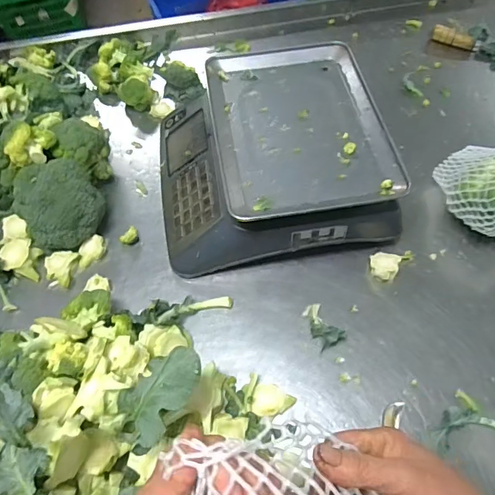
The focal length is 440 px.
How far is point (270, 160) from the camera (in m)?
0.62
